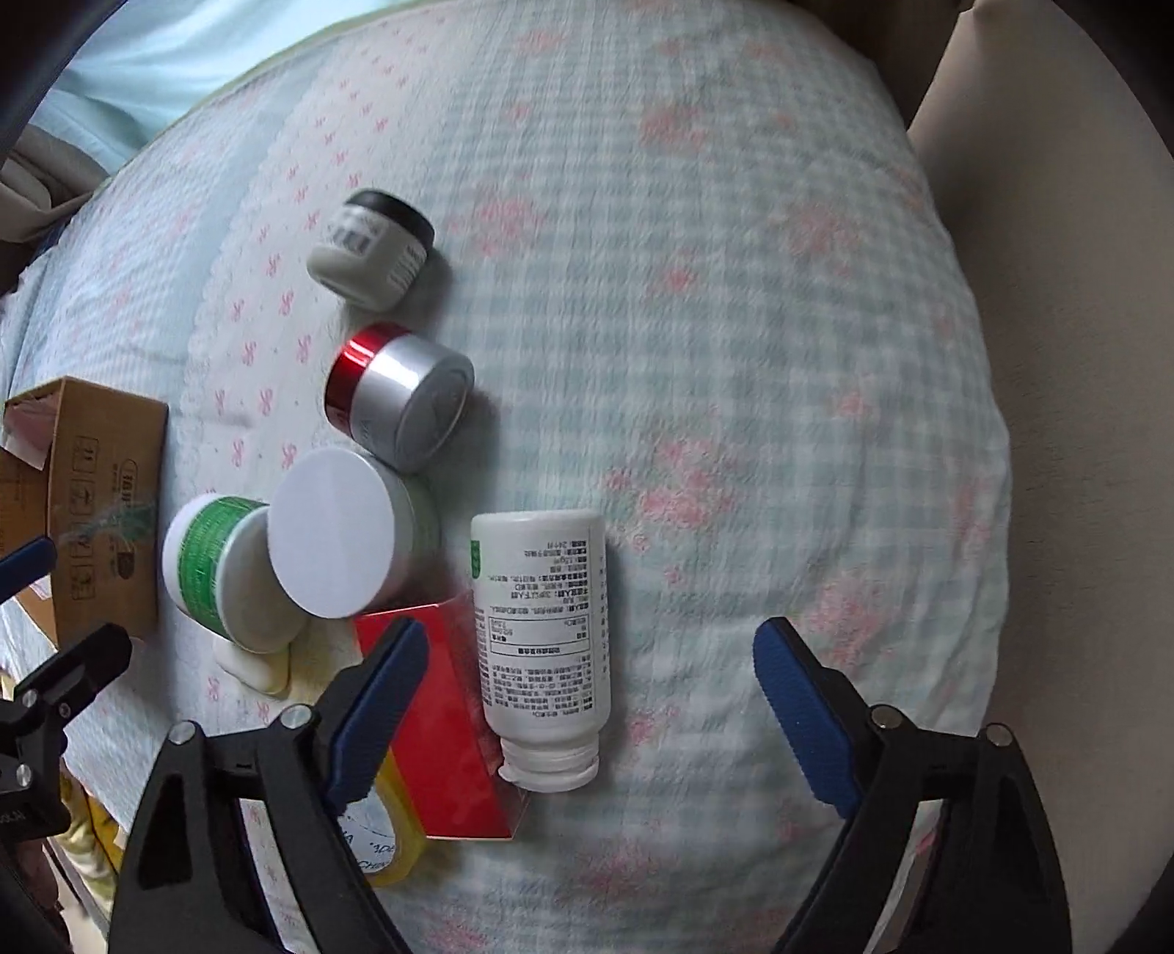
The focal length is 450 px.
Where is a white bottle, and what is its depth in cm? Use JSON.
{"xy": [540, 568], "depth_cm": 14.4}
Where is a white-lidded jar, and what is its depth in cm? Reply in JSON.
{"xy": [352, 528], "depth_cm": 15.5}
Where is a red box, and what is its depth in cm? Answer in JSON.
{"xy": [446, 750], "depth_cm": 14.9}
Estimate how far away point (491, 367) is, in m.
0.193
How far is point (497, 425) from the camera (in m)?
0.191
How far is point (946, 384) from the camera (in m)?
0.178
